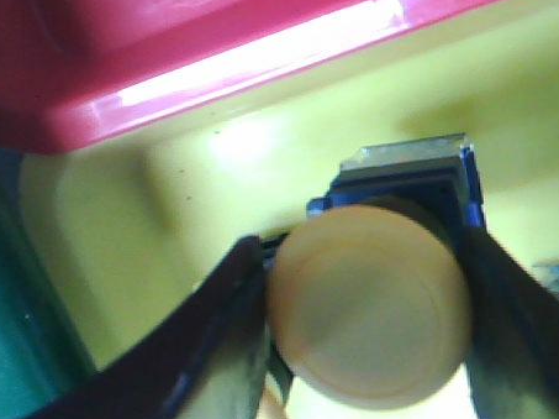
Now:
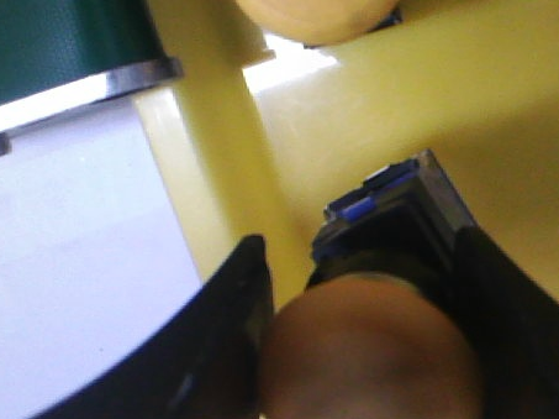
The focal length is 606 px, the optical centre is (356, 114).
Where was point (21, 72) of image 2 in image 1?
out of view
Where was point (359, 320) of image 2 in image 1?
moved
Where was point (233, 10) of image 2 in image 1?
hidden
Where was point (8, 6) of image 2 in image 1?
out of view
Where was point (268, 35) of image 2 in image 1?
hidden
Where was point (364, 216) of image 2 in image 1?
moved
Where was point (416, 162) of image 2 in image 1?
moved
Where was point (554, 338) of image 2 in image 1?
on the gripper
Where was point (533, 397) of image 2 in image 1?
on the gripper
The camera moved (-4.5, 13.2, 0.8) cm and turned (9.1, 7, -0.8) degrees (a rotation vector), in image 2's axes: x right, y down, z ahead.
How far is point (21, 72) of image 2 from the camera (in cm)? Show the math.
Match in image 1: out of view, so can't triangulate
Estimated depth ~ 12.9 cm
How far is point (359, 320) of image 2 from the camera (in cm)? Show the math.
Match in image 1: it moved, so can't triangulate
Estimated depth ~ 8.7 cm
